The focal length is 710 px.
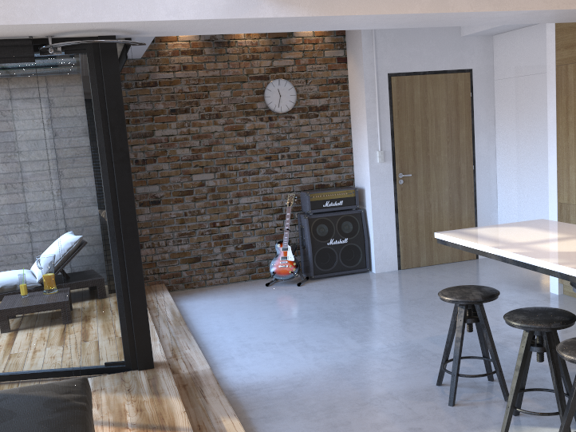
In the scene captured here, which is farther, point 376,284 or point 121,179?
point 376,284

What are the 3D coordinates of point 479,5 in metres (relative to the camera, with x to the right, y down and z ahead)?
(1.16, -1.27, 4.31)

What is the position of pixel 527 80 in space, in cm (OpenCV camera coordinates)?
(247, -139, 727)

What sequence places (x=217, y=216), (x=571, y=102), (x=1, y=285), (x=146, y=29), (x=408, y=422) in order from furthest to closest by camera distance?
(x=217, y=216) > (x=571, y=102) > (x=1, y=285) > (x=146, y=29) > (x=408, y=422)

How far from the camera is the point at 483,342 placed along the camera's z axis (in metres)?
4.23

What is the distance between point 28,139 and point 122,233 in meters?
0.79

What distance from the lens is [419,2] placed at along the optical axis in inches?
165

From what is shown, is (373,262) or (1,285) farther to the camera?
(373,262)

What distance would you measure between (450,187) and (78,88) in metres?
4.69

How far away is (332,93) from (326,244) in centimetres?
168

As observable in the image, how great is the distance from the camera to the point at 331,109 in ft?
25.8

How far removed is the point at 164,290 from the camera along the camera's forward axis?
7248mm

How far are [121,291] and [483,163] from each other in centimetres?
488

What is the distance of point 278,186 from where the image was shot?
307 inches

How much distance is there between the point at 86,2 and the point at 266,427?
96.8 inches

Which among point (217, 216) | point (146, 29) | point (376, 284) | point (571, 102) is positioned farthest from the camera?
point (217, 216)

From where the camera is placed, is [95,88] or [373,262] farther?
[373,262]

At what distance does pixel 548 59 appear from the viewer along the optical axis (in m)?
6.05

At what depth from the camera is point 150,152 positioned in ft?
24.3

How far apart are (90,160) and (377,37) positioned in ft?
13.3

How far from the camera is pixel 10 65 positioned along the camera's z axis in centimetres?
430

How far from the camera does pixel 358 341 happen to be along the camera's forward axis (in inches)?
211

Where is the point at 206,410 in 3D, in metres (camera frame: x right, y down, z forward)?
(-0.47, 1.10, 4.00)
